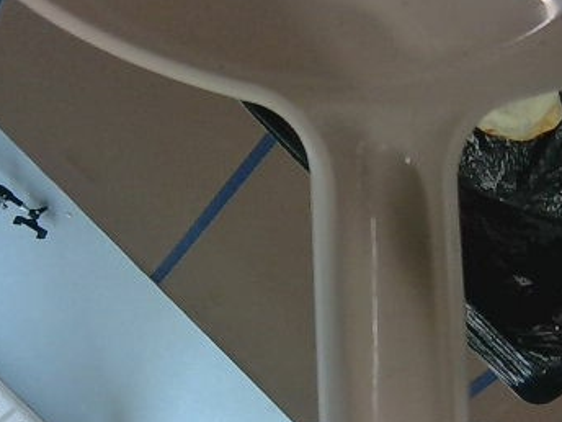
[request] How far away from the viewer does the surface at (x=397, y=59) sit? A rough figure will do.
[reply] Approximately 21 centimeters.
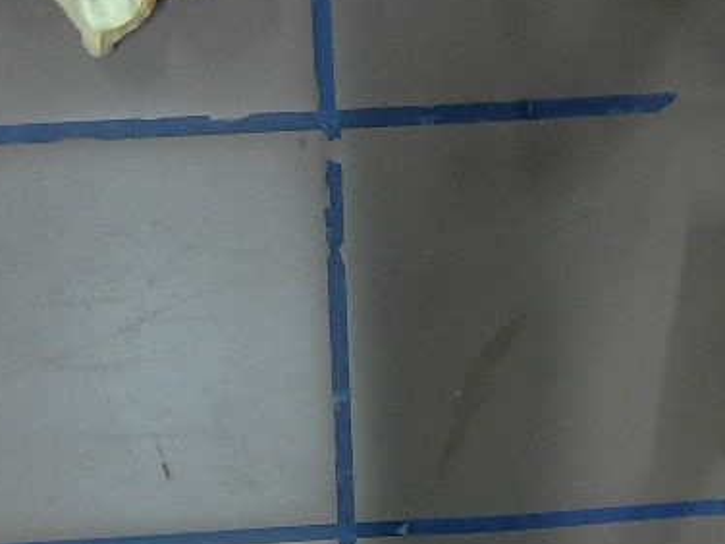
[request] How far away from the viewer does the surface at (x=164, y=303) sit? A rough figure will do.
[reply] Approximately 49 centimeters.
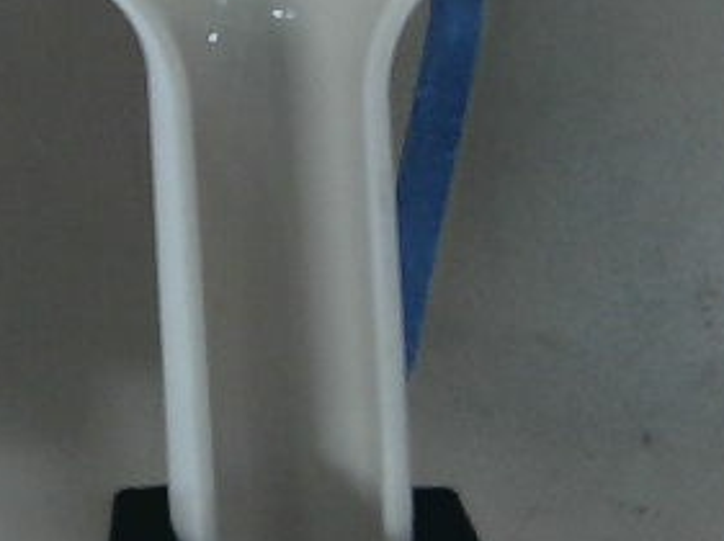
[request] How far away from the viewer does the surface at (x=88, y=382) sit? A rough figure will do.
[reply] Approximately 22 centimeters.
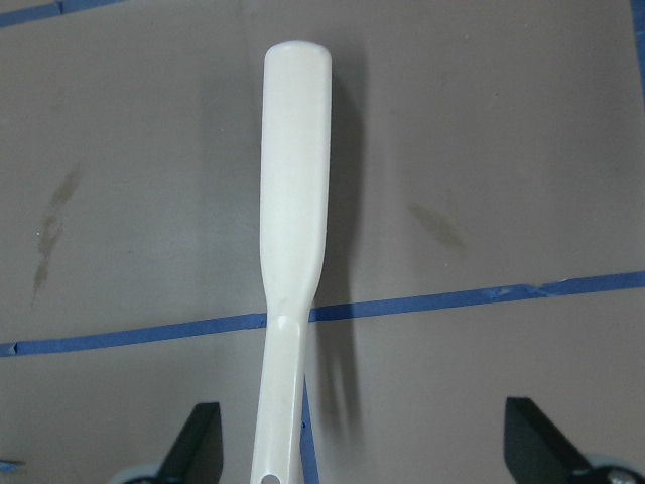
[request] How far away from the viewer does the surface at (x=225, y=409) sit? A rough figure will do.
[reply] Approximately 31 centimeters.
